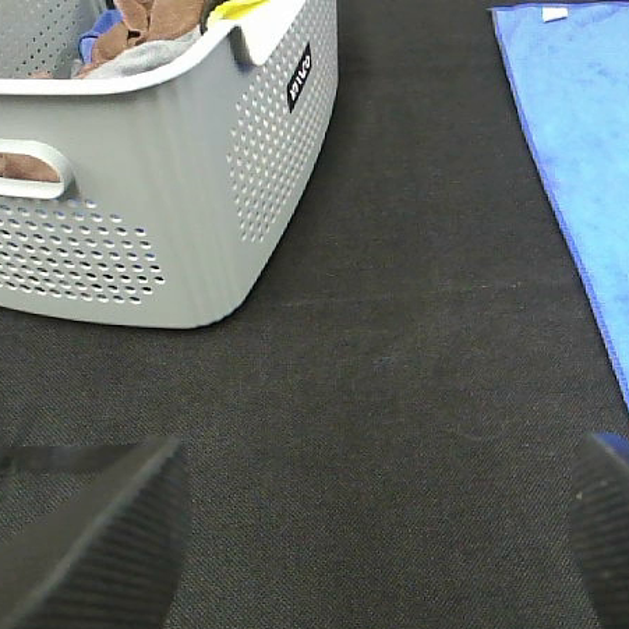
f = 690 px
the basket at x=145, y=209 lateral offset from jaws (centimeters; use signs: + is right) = -11.1
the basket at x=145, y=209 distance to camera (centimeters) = 33.9
